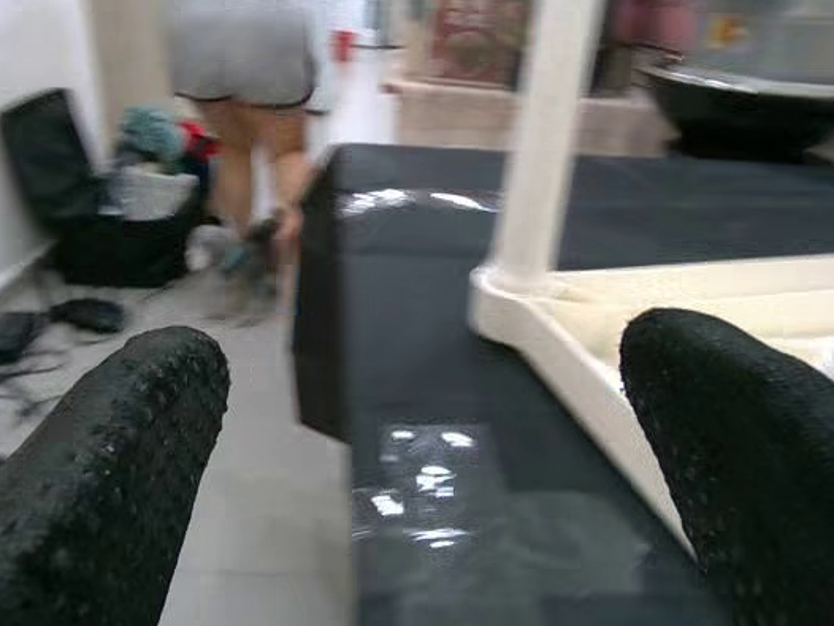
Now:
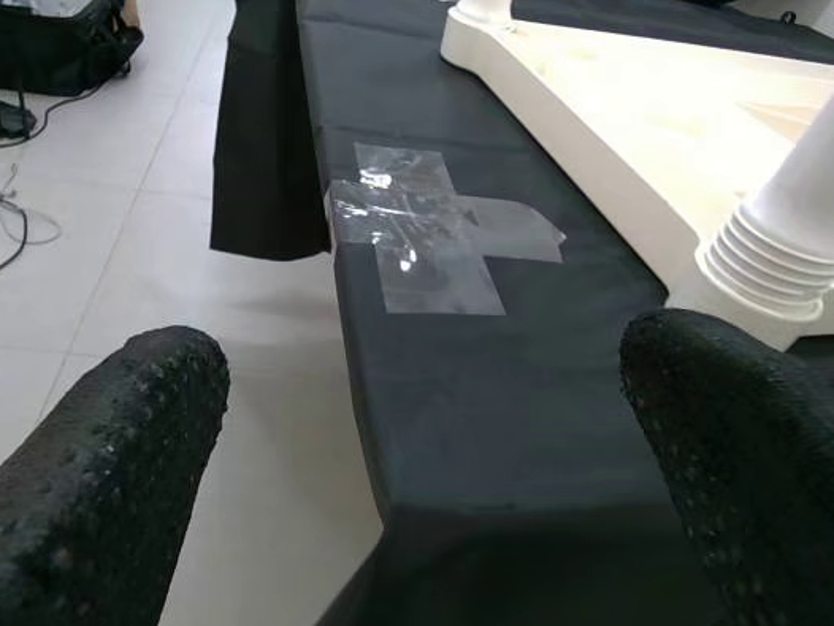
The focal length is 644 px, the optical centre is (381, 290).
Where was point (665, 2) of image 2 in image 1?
[734, 166]
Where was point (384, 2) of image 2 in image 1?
[430, 219]
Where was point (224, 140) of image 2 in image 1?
[291, 339]
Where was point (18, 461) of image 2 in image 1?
on the gripper
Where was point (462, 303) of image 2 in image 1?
out of view
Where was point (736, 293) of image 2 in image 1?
out of view
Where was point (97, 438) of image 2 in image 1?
on the gripper
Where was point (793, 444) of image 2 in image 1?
on the gripper
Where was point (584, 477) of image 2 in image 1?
out of view
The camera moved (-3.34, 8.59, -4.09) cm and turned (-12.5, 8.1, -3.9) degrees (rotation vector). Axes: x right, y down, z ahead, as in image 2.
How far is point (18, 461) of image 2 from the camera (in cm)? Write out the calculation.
Same point in image 1: it moves with the camera, so can't triangulate
Depth by eye ≈ 6.5 cm
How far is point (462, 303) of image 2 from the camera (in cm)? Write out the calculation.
Same point in image 1: out of view, so can't triangulate
Depth by eye ≈ 28.6 cm
